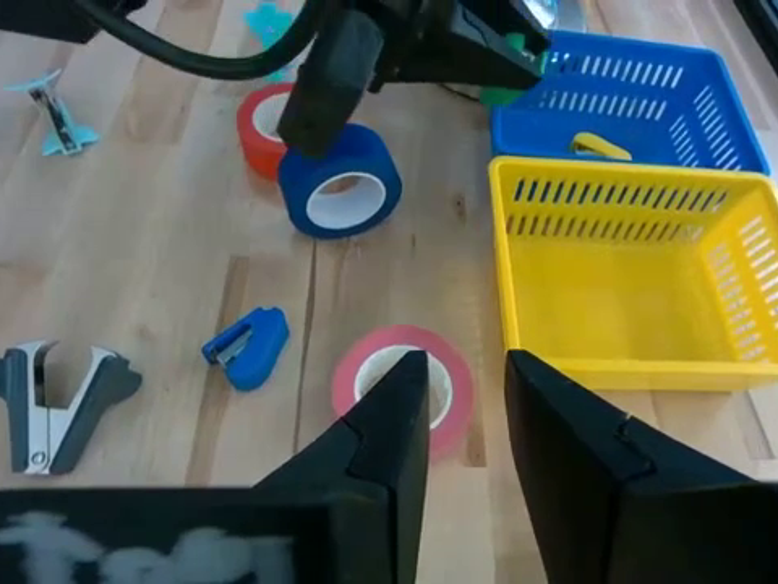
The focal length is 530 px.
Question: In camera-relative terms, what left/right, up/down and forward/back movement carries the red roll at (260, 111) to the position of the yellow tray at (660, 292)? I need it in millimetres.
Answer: right: 233 mm; down: 108 mm; back: 12 mm

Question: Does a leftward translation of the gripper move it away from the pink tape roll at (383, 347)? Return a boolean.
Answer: false

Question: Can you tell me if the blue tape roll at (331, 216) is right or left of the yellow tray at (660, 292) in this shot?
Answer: left

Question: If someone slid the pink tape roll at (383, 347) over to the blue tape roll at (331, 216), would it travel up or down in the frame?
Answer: up

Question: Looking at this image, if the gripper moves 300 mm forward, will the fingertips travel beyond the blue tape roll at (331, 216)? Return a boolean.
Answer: true

